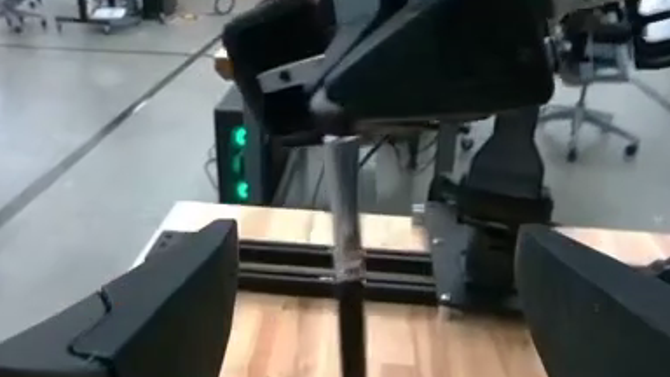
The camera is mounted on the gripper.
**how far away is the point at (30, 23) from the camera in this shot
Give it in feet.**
17.6

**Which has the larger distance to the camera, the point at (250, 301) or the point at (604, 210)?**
point at (604, 210)

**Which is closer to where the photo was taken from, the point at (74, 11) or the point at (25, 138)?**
point at (25, 138)

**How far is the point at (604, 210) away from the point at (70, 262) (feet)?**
7.3

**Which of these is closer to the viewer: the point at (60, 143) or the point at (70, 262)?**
point at (70, 262)

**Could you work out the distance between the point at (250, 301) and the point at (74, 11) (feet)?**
19.1

